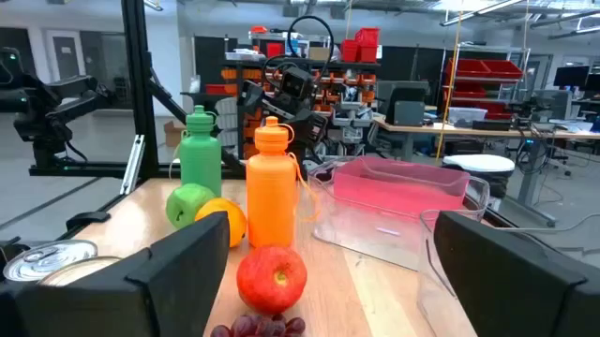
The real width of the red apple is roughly 7 cm.
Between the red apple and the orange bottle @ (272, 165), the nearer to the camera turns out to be the red apple.
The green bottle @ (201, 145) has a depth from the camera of 50 cm.
